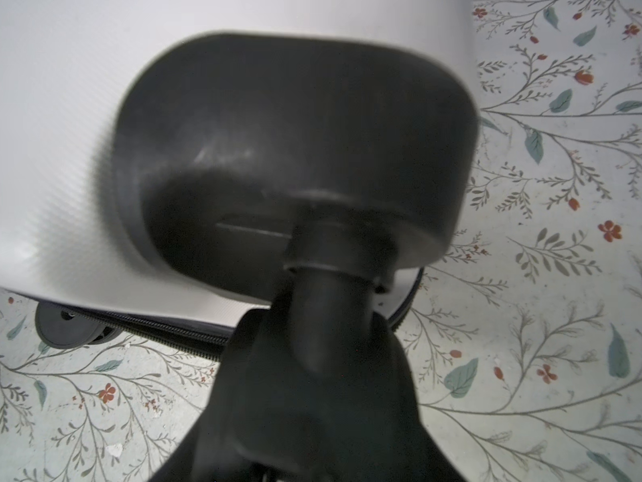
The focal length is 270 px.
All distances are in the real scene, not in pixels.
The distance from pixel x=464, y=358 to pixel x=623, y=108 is 27 cm.
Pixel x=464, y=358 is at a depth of 22 cm.
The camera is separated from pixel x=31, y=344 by 26 cm.
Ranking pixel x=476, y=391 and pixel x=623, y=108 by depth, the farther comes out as pixel x=623, y=108.
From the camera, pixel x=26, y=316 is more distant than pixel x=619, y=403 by 7 cm.
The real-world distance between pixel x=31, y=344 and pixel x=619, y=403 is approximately 51 cm.
